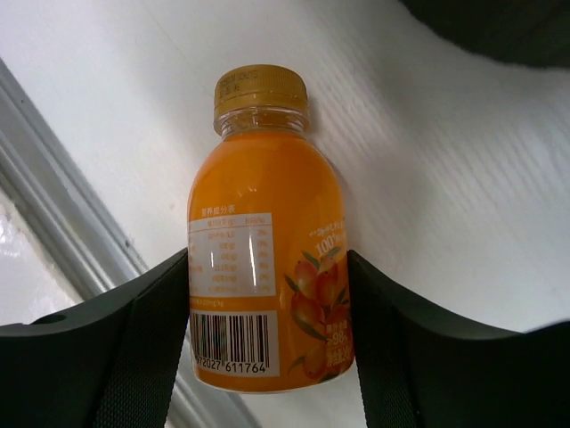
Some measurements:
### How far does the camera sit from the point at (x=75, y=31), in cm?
Close to 19.4 centimetres.

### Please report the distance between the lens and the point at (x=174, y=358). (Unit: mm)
Close to 79 millimetres.

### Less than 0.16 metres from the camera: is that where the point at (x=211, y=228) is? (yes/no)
Yes

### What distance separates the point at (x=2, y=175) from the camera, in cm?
Depth: 22.4 centimetres.

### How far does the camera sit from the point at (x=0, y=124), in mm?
Its depth is about 219 millimetres.

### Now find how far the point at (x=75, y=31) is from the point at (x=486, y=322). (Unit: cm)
Around 26.2 centimetres.

